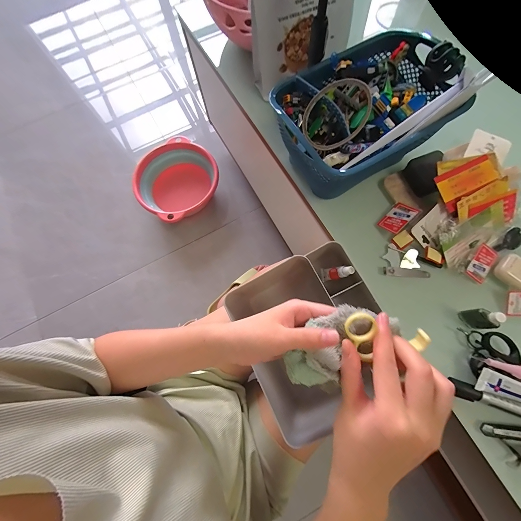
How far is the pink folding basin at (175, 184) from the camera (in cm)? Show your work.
Edges: (145, 209), (206, 149)
Real size ≈ 28.7 cm
Size in pixels = √((206 - 145)² + (209 - 149)²) = 86 px
Focal length ≈ 250 px
Distance = focal length · real size / size in pixels = 250 · 28.7 / 86 = 83.4 cm
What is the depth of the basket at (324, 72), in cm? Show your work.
Edges: (280, 134), (441, 42)
Real size ≈ 28.0 cm
Size in pixels = √((441 - 280)² + (134 - 42)²) = 185 px
Distance = focal length · real size / size in pixels = 250 · 28.0 / 185 = 37.8 cm
